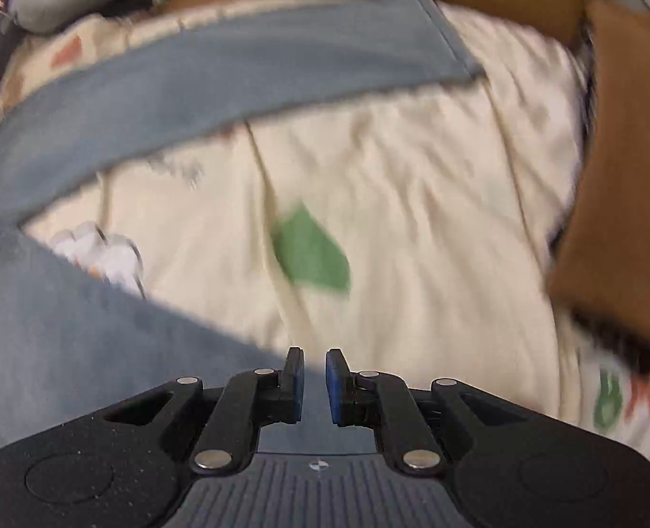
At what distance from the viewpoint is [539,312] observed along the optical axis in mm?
205

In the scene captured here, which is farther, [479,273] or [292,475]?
[479,273]

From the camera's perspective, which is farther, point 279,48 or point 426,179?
point 279,48

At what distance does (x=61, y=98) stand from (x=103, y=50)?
107mm

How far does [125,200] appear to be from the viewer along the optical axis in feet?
1.04

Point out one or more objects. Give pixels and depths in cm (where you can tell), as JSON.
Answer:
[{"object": "cream printed bedsheet", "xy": [419, 197], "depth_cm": 26.5}, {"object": "brown cushion", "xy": [634, 215]}]

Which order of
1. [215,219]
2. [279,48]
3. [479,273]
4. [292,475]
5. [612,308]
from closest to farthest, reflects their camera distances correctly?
[292,475] < [612,308] < [479,273] < [215,219] < [279,48]

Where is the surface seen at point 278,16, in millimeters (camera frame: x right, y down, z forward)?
(-62, -328, 387)

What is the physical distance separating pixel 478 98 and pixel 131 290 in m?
0.36

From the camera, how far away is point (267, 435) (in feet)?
0.71

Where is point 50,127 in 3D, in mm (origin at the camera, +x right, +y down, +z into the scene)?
(-409, -207, 384)

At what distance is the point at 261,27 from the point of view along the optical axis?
1.246 ft

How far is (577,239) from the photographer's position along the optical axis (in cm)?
18.0

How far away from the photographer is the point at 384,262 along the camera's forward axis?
251mm

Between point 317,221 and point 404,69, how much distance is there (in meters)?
0.19

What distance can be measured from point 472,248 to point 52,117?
1.941 feet

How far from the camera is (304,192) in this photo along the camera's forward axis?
283 millimetres

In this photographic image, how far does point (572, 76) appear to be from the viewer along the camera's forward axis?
284mm
